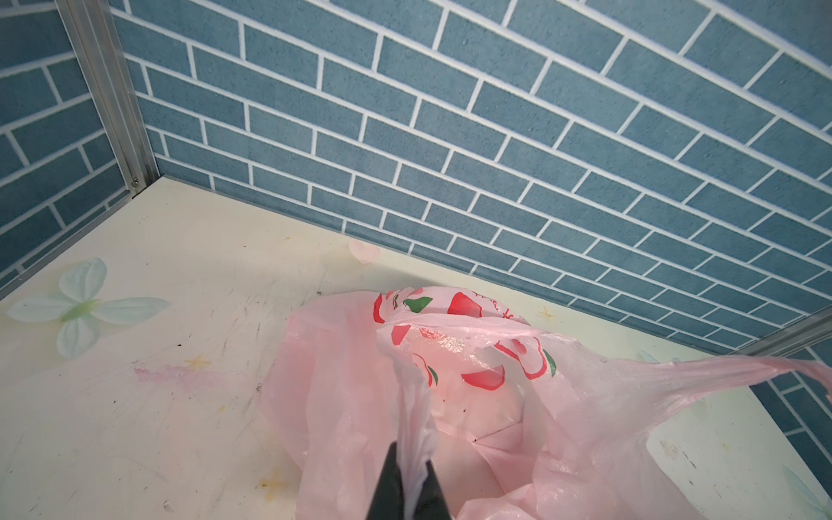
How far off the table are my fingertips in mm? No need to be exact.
Roughly 221 mm
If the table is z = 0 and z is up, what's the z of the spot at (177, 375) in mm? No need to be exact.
Roughly 0 mm
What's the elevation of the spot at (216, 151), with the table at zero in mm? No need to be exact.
Roughly 49 mm
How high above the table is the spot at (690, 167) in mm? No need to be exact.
Roughly 259 mm
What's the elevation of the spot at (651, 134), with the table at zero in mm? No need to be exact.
Roughly 272 mm
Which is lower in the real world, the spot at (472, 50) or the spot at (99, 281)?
The spot at (99, 281)
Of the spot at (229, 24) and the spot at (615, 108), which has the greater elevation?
The spot at (615, 108)
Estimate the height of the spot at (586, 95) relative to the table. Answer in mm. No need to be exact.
Roughly 280 mm
